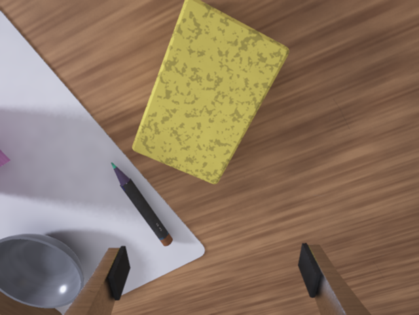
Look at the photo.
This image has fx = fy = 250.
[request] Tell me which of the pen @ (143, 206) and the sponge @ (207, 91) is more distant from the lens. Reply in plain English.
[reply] Of the pen @ (143, 206) and the sponge @ (207, 91), the camera is farther from the pen.
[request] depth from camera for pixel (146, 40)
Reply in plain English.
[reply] Judging by eye, pixel (146, 40) is 18.2 centimetres from the camera.
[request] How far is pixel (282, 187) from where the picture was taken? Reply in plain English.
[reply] From the lens, pixel (282, 187) is about 22.8 centimetres away.
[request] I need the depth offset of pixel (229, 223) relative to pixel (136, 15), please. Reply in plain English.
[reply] Compared with pixel (136, 15), pixel (229, 223) is farther from the lens by 7.1 centimetres.
